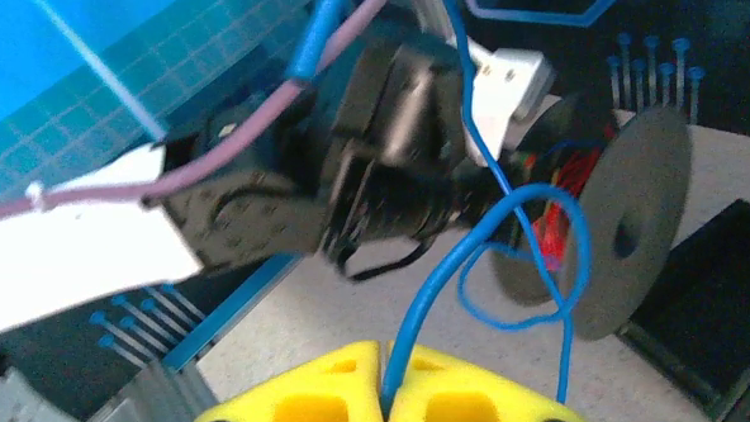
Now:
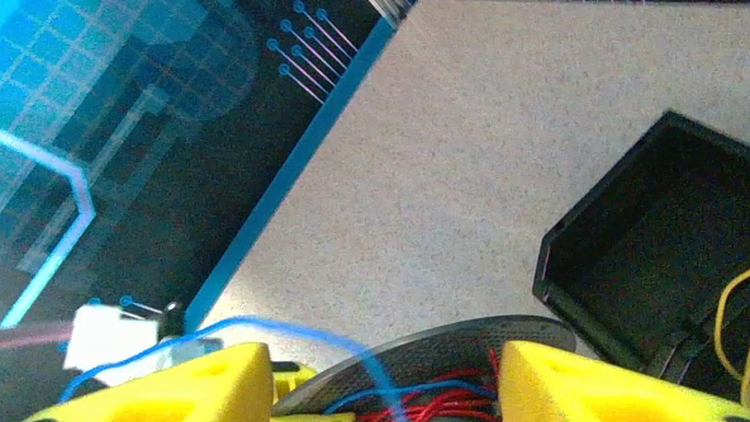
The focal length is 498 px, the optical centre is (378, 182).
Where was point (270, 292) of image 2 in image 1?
[321, 303]
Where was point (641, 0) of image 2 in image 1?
[691, 120]
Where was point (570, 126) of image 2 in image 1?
hidden
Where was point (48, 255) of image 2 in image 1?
hidden
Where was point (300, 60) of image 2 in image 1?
hidden
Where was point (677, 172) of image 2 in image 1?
[731, 251]
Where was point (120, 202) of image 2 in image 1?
hidden
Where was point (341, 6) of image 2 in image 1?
hidden
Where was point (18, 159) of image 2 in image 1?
[133, 123]
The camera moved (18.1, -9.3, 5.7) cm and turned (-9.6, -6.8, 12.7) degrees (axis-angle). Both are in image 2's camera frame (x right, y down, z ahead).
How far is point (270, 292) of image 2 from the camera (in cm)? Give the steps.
Same point in image 1: (321, 303)
Lens distortion: small
Corrected for the turn = (321, 303) rotated by (9.6, 6.8, -12.7) degrees = (399, 220)
Parallax in x = 399 − 270 = 129 px
Pixels from centre = 399 − 378 = 21 px
Depth = (focal length × move right − pixels from centre × move ahead) ÷ parallax = (498 × 18.1 − 21 × 5.7) ÷ 129 = (9013.8 − 119.7) ÷ 129 = 8894.1 ÷ 129 = 68.9 cm
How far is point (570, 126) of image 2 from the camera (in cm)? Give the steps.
Same point in image 1: hidden, so can't triangulate
Depth by eye ≈ 52.3 cm
